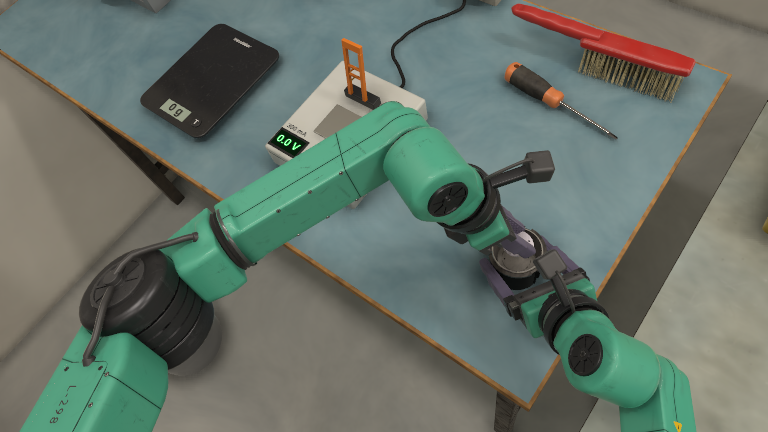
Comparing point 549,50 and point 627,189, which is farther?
point 549,50

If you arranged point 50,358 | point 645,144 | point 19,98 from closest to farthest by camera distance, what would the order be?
point 645,144 → point 19,98 → point 50,358

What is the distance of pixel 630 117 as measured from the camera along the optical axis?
862 millimetres

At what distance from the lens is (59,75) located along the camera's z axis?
3.635 feet

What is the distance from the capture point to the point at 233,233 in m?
0.519

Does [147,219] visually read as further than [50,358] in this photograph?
Yes

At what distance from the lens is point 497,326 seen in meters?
0.747

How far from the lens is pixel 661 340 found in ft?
2.319

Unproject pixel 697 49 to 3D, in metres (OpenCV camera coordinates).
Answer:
(1.001, -0.532, 1.823)

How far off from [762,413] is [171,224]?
1632mm

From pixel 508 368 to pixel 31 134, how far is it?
132.8 cm

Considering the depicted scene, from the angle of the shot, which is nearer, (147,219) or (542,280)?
(542,280)

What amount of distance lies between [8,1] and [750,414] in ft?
5.068

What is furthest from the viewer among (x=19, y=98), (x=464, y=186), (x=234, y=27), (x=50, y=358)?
(x=50, y=358)

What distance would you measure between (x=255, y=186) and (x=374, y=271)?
30.8cm

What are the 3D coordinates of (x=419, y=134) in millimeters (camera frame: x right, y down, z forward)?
(32, -73, 511)

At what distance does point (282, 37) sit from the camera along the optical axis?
1.060m

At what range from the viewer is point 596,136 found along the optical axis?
85.6 centimetres

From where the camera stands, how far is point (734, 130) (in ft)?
5.477

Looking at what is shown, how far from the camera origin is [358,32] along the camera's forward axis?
1.035 meters

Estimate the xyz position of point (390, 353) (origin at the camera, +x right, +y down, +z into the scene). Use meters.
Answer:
(0.017, 0.367, 1.524)

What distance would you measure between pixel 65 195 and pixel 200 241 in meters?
1.307

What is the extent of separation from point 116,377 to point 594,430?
1.723 ft
